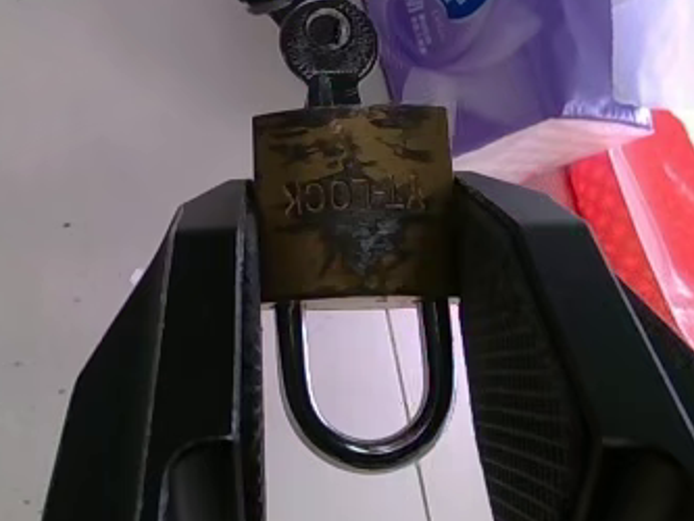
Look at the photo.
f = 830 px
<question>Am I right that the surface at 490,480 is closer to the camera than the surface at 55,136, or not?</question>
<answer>Yep.</answer>
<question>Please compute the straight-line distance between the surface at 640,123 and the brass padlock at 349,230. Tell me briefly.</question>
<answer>~24.2 centimeters</answer>
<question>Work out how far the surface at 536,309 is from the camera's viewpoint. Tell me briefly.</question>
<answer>The depth is 7.2 centimeters.</answer>
